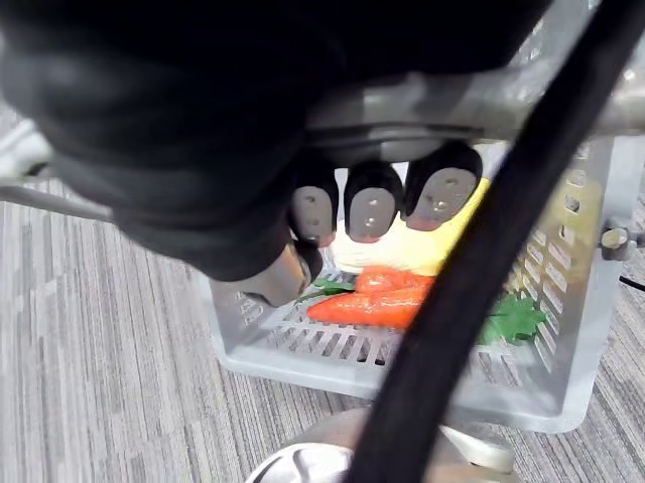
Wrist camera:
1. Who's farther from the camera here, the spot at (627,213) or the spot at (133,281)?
the spot at (133,281)
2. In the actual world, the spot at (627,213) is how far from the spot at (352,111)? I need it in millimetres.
199 millimetres
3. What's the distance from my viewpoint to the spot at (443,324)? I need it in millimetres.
55 millimetres
